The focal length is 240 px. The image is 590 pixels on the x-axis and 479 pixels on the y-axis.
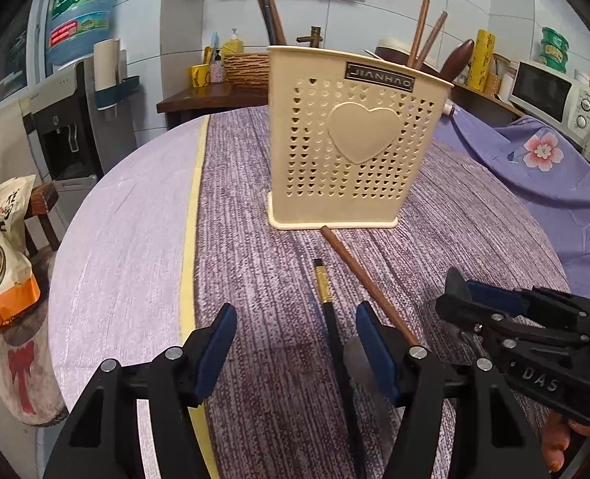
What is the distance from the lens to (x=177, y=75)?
2.355 ft

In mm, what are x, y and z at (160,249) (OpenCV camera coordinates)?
(-119, 9, 190)

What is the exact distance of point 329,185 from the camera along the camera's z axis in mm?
196

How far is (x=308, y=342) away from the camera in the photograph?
145mm

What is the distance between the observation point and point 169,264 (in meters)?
0.179

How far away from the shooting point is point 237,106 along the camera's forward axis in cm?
67.0

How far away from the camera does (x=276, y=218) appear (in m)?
0.217

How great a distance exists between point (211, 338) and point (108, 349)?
0.374ft

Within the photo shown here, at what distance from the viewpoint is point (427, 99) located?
0.450 feet

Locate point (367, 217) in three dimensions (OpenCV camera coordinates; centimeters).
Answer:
(7.0, -2.1, 22.3)

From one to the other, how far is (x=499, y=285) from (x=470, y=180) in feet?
0.854

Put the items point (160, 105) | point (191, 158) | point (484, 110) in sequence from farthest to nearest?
1. point (484, 110)
2. point (160, 105)
3. point (191, 158)

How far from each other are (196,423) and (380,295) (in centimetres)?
15.3

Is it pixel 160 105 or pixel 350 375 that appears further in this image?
pixel 160 105

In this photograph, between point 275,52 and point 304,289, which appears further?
point 304,289

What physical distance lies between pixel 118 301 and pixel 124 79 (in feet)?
2.855

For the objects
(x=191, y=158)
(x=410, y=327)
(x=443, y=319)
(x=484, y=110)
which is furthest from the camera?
(x=484, y=110)

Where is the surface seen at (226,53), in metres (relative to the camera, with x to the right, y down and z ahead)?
(-0.314, -0.844, 0.816)

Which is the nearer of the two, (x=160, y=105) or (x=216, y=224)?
(x=216, y=224)

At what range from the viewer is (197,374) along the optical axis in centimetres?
6.6

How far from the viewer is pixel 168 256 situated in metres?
0.185

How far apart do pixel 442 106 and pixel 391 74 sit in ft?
0.174

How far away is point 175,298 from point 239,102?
0.703 metres
